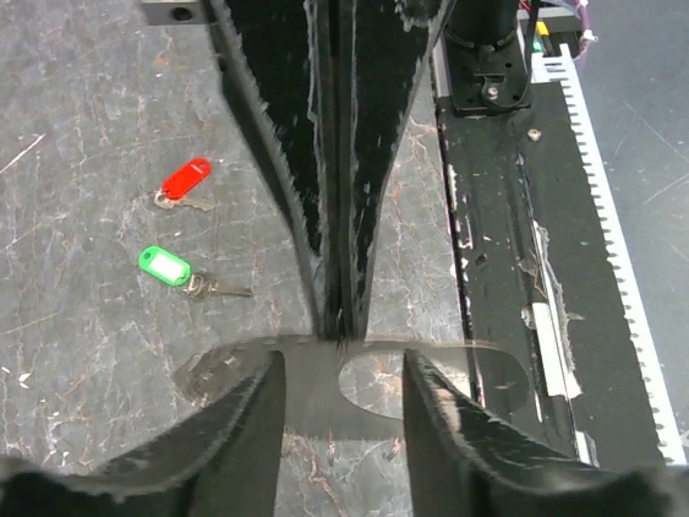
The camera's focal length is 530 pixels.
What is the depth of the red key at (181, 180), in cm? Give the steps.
Actual span ~ 4.7 cm
Edge pixels: (165, 195), (206, 160)
Span in the image = sqrt((206 - 165)**2 + (195 - 160)**2) = 54 px
Distance from the camera = focal length * actual span / span in the image = 530 * 4.7 / 54 = 46.1 cm
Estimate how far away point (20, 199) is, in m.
0.47
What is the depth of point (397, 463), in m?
0.35
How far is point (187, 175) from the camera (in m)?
0.46
